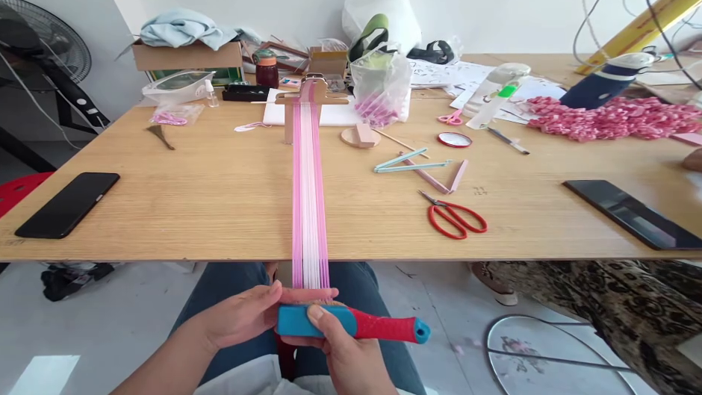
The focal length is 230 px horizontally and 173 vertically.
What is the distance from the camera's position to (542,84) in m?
0.952

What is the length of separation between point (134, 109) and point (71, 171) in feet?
1.087

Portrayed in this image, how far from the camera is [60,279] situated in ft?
2.542

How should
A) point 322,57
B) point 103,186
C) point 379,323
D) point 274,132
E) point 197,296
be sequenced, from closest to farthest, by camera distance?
point 379,323 → point 103,186 → point 197,296 → point 274,132 → point 322,57

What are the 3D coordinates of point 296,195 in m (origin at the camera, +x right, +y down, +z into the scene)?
(-0.084, -0.004, 0.359)

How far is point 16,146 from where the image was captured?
26.34 inches

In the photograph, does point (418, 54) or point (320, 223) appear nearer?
point (320, 223)

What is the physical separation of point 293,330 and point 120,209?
1.199 feet

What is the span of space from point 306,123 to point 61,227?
0.468m

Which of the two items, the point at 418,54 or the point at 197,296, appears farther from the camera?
the point at 418,54

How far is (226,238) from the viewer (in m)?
0.341

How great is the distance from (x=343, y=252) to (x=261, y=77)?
739mm

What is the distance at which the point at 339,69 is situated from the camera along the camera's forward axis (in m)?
0.794

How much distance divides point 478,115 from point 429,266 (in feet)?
2.690

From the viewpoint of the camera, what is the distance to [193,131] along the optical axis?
488mm

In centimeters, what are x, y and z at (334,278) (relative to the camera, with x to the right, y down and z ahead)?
(-4.3, 23.5, 57.7)

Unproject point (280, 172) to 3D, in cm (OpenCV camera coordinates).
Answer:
(-14.0, -6.7, 45.6)

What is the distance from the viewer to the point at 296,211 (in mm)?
352

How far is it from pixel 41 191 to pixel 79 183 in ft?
0.221

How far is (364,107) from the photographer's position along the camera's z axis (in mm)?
601

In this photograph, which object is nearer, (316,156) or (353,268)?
(316,156)

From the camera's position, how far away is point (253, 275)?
53.2 centimetres

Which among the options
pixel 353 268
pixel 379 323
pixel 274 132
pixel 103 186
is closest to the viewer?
pixel 379 323
